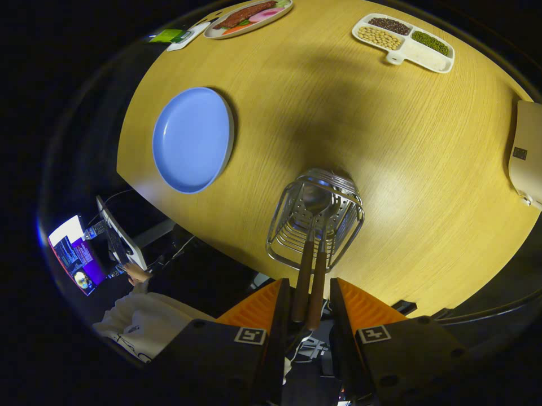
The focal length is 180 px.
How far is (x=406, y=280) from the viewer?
230mm

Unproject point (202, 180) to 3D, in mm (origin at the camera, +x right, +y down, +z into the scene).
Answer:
(-119, -45, 303)

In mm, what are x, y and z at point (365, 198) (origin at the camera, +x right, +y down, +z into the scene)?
(121, -8, 219)

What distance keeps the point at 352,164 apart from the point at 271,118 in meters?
0.132

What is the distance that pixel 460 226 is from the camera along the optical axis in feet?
0.539

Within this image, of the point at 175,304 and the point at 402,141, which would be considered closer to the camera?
the point at 402,141

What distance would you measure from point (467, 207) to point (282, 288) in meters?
0.283

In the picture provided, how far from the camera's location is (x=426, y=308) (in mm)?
230

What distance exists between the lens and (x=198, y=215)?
35.3 cm

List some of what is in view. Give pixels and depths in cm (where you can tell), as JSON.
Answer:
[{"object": "plate", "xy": [192, 138], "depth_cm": 29.2}, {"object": "lit screen", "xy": [78, 256]}, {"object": "round wooden counter", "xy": [408, 169], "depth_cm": 18.1}, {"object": "white divided tray", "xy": [404, 42]}, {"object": "wire holder", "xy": [320, 223]}, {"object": "cream toaster", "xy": [541, 160]}]

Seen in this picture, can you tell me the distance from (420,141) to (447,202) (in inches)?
4.18

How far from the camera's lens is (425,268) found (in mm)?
210

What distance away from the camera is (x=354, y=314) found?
0.072 meters

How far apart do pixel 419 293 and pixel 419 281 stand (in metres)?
0.045

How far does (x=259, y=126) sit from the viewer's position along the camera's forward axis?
0.802 ft

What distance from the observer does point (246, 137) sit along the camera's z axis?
258 millimetres

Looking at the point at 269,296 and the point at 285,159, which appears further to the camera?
the point at 285,159

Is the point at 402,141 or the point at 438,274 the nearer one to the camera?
the point at 402,141
